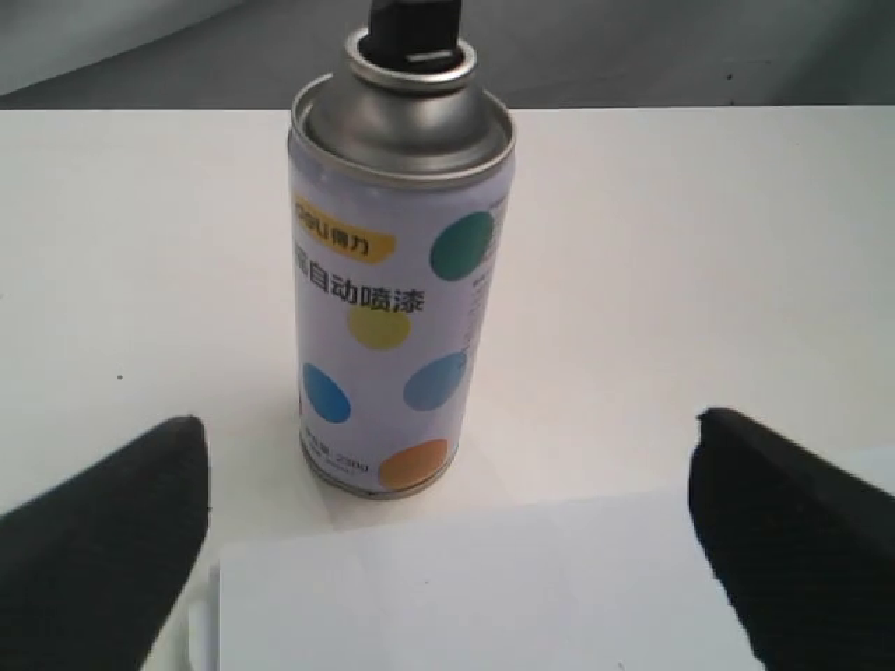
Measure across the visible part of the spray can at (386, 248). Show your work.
True size ≈ 5.4 cm
Endpoints: (294, 248), (497, 248)
Apparent size = 497 - 294 = 203 px
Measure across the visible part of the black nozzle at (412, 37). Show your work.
True size ≈ 2.1 cm
Endpoints: (365, 37), (457, 37)
Apparent size = 457 - 365 = 92 px
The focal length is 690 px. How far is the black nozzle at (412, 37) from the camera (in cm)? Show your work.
Depth = focal length · true size / apparent size = 690 · 2.1 / 92 = 15.8 cm
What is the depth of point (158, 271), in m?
0.314
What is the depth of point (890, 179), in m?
0.449
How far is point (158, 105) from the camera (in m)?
0.676
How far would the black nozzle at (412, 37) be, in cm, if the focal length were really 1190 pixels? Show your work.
Depth = focal length · true size / apparent size = 1190 · 2.1 / 92 = 27.2 cm
